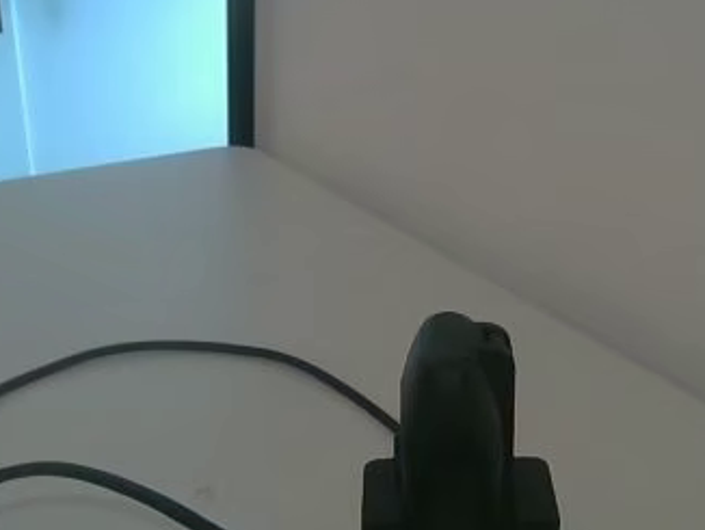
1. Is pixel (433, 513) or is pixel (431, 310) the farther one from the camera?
pixel (431, 310)
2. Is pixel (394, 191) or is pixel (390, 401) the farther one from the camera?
pixel (394, 191)
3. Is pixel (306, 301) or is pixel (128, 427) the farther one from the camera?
pixel (306, 301)
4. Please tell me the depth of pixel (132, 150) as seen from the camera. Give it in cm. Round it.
105 cm
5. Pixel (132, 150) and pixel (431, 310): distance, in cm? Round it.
66 cm
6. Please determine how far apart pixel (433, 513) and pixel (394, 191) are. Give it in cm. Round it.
49 cm
